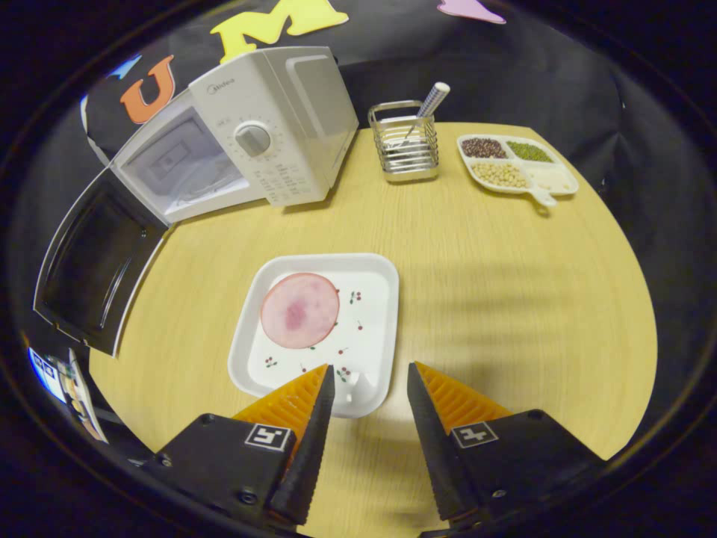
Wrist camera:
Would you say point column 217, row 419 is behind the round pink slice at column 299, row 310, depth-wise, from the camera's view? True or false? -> false
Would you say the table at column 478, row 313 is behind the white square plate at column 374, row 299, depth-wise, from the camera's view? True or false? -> false
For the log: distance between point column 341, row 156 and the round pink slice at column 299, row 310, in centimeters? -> 26.4cm
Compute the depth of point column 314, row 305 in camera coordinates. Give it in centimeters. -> 21.5cm
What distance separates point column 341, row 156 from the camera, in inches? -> 12.8in
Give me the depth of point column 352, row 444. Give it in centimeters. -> 13.6cm
